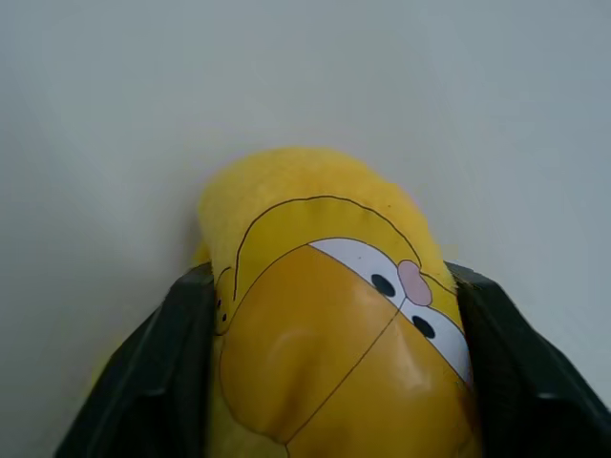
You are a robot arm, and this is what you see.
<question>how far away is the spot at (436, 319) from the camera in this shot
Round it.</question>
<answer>About 0.07 m</answer>
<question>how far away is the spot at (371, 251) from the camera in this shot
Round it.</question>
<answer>About 0.08 m</answer>
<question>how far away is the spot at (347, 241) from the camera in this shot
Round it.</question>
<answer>About 0.08 m</answer>
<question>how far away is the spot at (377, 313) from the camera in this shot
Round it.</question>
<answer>About 0.07 m</answer>
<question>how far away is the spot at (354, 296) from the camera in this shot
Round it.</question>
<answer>About 0.07 m</answer>
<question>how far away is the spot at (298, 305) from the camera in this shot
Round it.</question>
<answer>About 0.07 m</answer>
